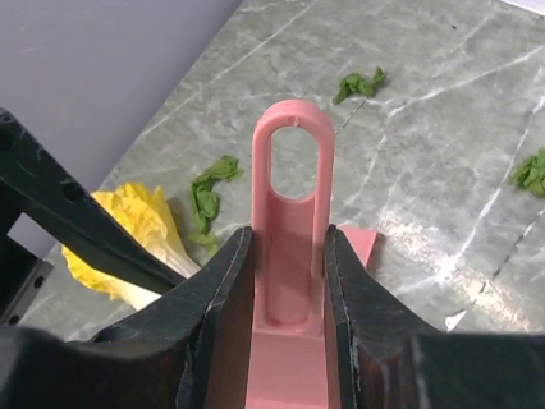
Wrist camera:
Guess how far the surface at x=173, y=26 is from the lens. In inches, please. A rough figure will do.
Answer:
~28 inches
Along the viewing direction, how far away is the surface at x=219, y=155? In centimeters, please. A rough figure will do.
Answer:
~64 centimeters
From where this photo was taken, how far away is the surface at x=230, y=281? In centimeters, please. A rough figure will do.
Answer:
~10 centimeters
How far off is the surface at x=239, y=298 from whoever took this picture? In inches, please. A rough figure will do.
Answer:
~4 inches
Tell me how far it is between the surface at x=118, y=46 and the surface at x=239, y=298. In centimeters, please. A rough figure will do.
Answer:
~66 centimeters
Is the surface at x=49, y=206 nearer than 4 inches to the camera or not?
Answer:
No
